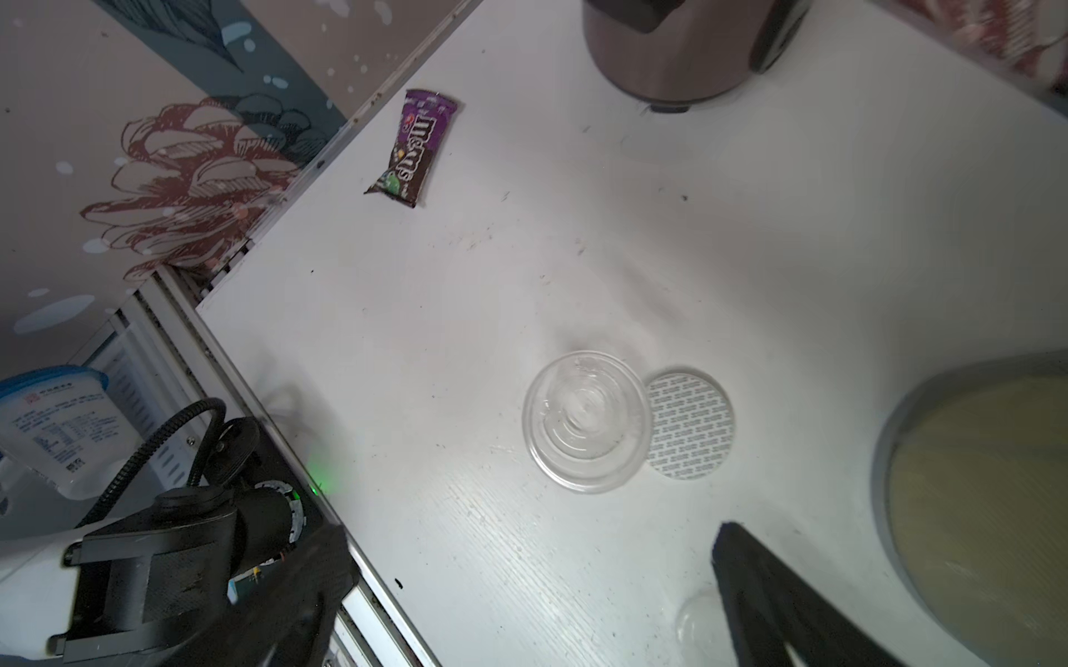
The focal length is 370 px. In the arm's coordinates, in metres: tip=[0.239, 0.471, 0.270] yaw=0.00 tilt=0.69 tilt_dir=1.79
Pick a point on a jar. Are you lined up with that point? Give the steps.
Jar: pixel (584, 422)
Going straight down, the gripper lands at: (582, 449)
Gap right in the image ~ 0.003 m
Gap up in the image ~ 0.023 m
Image right, in the arm's axes = (cos(yaw), sin(yaw)) = (cos(0.00), sin(0.00)) = (1.000, 0.000)
Image up, in the arm's axes = (-sin(yaw), cos(yaw)) = (0.000, 1.000)
Move = gap right * image right + gap up * image up = 0.003 * (1.000, 0.000) + 0.023 * (0.000, 1.000) = (0.003, 0.023) m
New position = tip + move = (0.239, 0.471) + (0.003, 0.023) = (0.242, 0.494) m
Length of the move = sqrt(0.003**2 + 0.023**2) = 0.023 m
Lined up (within 0.02 m)? 0.023 >= 0.02, so no
